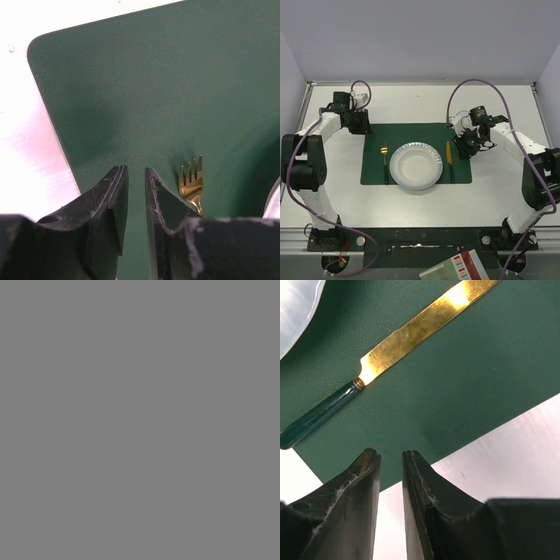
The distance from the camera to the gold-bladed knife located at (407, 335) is 7.0 inches.
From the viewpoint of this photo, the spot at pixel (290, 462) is 8.7 inches away.
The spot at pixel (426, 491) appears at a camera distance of 3.3 inches.
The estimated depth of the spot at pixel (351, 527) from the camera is 2.4 inches.
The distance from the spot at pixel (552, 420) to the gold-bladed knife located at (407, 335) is 4.4 inches.
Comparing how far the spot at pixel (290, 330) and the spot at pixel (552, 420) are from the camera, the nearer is the spot at pixel (290, 330).
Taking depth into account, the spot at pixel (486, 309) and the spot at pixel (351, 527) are 6.0 inches apart.
